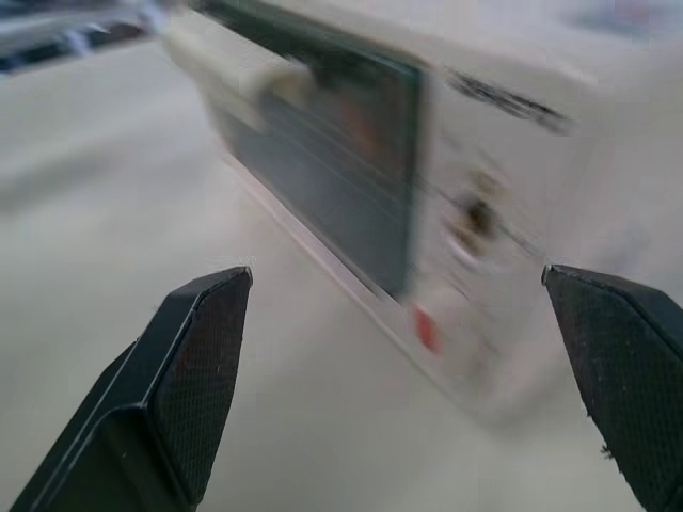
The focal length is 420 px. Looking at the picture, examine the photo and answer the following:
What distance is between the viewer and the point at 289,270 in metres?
0.329

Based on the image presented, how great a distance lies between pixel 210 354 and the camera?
7.6 cm

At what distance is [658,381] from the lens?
0.215 ft

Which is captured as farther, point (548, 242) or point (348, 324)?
point (348, 324)

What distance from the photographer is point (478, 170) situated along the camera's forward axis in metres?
0.136

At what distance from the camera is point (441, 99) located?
13.5 cm

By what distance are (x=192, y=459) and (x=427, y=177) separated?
12.3 centimetres

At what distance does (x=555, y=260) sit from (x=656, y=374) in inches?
2.96

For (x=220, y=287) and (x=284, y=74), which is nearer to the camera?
(x=220, y=287)

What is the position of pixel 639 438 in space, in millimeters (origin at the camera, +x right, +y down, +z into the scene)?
(50, 30, 69)

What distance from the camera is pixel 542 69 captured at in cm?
10.1

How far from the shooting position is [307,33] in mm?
175

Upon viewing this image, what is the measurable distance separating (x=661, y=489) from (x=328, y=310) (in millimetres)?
239

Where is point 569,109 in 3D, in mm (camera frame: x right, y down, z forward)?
(56, -36, 101)

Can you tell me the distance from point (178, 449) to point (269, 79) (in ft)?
0.575

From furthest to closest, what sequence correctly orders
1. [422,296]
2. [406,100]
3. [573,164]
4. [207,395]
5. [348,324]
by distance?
[348,324] > [422,296] > [406,100] > [573,164] > [207,395]

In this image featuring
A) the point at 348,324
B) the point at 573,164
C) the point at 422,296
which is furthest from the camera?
the point at 348,324

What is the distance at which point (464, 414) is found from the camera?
0.753 feet

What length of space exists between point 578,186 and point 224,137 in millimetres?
306

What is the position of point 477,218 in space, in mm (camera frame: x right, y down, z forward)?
(49, -13, 146)

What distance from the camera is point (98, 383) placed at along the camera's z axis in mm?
61

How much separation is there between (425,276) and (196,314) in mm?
136
